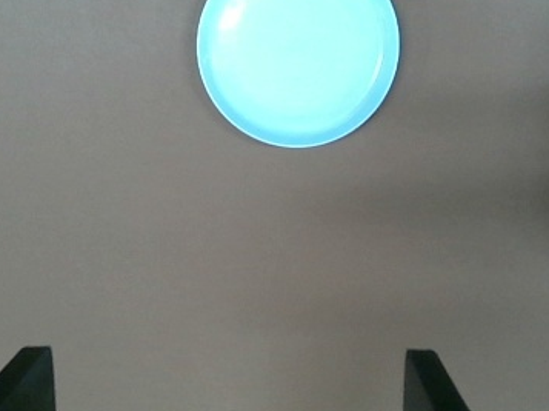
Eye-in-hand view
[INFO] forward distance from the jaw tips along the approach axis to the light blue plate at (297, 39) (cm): 41
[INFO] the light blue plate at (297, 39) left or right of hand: right
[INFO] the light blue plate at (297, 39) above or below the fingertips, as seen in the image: above
